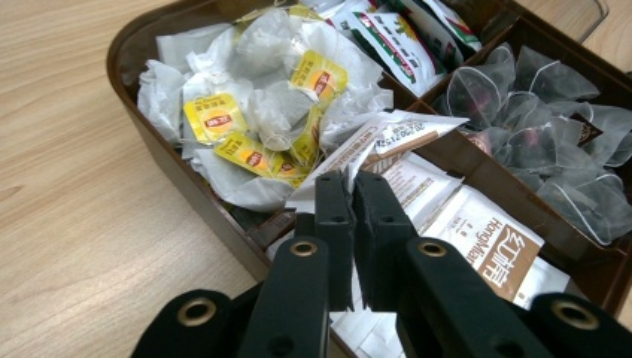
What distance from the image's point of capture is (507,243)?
6.54 inches

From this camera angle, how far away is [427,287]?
60mm

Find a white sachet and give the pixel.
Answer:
(377, 140)

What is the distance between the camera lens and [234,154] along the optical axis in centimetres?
16.1

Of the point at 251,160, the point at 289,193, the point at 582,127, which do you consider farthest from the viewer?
the point at 582,127

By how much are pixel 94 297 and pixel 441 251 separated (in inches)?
6.67

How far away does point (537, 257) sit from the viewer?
7.01 inches

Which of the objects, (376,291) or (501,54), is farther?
(501,54)

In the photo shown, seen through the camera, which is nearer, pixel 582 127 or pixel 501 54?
pixel 582 127

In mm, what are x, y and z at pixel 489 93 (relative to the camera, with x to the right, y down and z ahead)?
(107, -53, 199)

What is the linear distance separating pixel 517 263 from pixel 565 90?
0.431 feet

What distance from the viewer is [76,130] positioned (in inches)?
7.83

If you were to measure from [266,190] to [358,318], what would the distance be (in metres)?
0.08

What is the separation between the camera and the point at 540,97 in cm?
21.9

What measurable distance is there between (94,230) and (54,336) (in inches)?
2.03

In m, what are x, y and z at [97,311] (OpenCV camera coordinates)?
(-0.107, 0.064, 0.157)

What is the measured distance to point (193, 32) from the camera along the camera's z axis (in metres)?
0.19

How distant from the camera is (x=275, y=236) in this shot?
153 mm
